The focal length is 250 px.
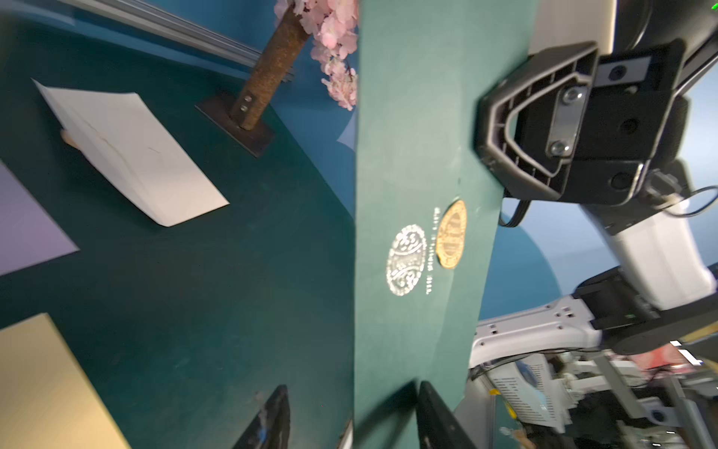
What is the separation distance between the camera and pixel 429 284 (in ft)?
0.300

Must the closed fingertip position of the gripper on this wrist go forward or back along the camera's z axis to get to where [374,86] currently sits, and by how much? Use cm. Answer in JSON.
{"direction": "back", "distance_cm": 3.7}

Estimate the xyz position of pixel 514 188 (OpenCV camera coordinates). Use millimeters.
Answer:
(76, -25, 119)

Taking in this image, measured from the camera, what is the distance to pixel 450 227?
0.094 m

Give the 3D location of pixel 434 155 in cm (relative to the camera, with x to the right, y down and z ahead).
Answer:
(2.5, -2.6, 7.9)

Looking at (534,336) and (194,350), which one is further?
(534,336)

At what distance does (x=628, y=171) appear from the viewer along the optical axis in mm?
115

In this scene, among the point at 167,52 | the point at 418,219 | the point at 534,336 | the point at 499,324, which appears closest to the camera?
the point at 418,219

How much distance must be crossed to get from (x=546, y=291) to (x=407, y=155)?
2.520ft

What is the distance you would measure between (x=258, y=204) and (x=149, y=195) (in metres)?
0.168

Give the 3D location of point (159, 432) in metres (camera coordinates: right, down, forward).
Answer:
(-0.187, 0.168, 0.239)

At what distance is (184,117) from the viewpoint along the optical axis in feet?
1.466

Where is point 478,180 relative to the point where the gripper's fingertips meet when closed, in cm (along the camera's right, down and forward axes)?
(5.1, -7.5, 0.7)

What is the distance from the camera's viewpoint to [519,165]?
11.3 cm

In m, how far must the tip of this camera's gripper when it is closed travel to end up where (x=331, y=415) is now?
0.339

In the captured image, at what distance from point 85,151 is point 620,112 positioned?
0.483 metres

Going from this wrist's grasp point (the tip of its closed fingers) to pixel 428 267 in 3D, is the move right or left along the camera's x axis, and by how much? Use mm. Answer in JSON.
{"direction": "right", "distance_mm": 26}

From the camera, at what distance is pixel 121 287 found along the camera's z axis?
0.271m

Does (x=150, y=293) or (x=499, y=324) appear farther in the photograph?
(x=499, y=324)

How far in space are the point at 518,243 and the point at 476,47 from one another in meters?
0.672

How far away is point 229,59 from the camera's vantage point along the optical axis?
0.548 meters

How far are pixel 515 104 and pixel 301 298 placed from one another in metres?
0.402

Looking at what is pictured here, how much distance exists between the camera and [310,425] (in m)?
0.345

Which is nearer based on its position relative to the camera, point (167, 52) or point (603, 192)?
point (603, 192)

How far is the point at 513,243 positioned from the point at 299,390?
1.946 feet

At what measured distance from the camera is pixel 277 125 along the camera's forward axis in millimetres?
661

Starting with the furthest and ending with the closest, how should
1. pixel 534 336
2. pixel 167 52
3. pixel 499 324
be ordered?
pixel 167 52
pixel 499 324
pixel 534 336
